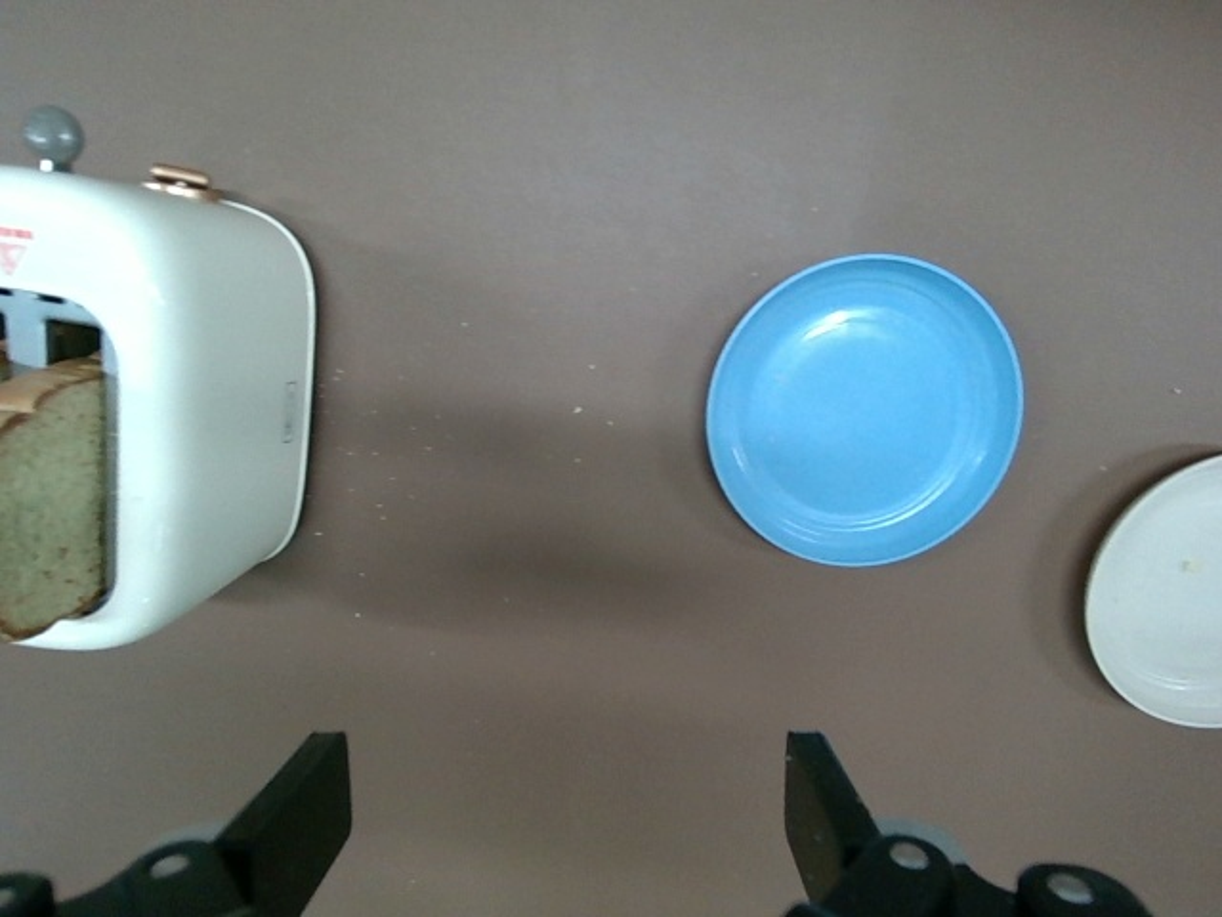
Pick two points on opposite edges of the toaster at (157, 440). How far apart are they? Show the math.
Real size ≈ 25.6 cm
Endpoints: (157, 167), (157, 629)
Size in pixels = 629 − 167 = 462 px
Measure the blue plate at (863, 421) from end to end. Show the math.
Real size ≈ 19.9 cm
Endpoints: (707, 409), (1020, 409)
Size in pixels = 1020 − 707 = 313 px
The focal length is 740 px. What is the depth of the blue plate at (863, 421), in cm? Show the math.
Depth = focal length × real size / size in pixels = 740 × 19.9 / 313 = 47.0 cm
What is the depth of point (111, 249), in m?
0.311
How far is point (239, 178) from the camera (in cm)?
45.9
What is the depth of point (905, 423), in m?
0.483
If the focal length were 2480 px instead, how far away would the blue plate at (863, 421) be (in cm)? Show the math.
Depth = focal length × real size / size in pixels = 2480 × 19.9 / 313 = 157.7 cm
